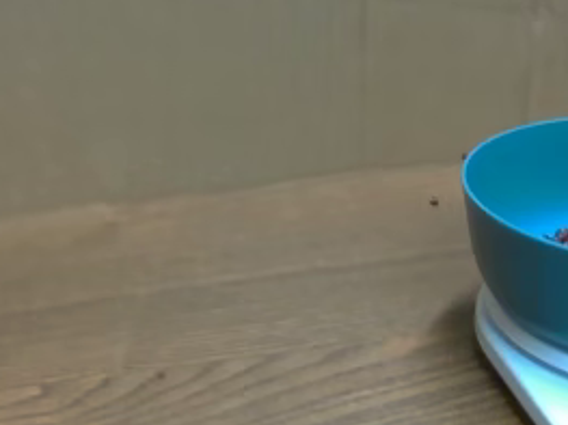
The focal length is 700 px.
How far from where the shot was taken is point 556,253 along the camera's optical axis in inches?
11.31

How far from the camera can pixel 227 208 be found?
22.92 inches

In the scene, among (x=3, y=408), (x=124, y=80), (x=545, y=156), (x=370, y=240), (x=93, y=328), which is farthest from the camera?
(x=124, y=80)

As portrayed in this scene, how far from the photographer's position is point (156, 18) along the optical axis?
1.827ft

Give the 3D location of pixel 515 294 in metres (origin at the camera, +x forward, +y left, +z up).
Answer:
(0.323, -0.105, -0.038)

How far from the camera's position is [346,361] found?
38.9 centimetres

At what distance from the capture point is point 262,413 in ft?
1.160

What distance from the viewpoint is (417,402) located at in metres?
0.354

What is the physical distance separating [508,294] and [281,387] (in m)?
0.126

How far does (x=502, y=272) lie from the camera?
0.326 m

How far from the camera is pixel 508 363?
345mm

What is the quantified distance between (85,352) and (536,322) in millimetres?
252

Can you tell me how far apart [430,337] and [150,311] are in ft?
0.575

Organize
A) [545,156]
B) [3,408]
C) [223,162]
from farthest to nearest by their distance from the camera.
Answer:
[223,162] > [545,156] > [3,408]

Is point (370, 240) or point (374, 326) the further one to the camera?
point (370, 240)

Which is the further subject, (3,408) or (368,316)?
(368,316)

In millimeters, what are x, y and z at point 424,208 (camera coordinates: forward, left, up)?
(558, -109, 2)

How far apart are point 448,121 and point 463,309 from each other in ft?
0.811

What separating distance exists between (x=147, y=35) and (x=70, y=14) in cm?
6.1

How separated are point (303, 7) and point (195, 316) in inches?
10.71

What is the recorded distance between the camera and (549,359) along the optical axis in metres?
0.327

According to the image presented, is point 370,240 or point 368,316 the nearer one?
point 368,316

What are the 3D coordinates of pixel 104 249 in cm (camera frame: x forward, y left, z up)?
(52.8, 13.6, -2.8)
